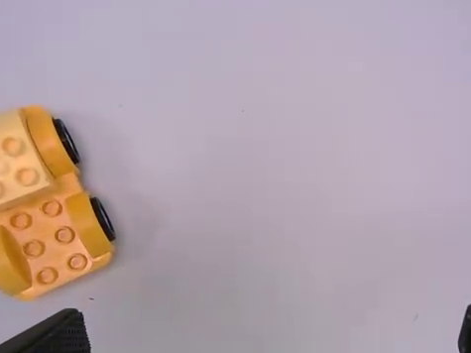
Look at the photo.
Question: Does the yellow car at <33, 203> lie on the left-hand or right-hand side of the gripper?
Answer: Left

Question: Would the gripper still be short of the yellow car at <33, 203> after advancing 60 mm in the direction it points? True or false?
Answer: True

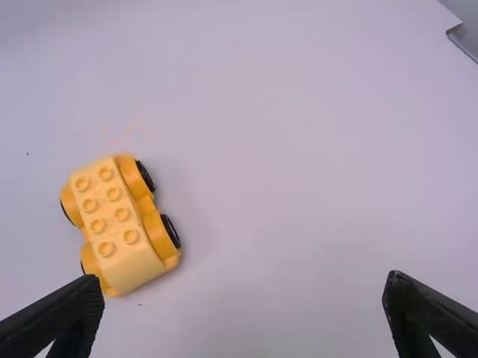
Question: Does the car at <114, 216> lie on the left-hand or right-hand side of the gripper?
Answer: Left

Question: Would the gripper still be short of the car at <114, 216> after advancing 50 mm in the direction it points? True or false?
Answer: True

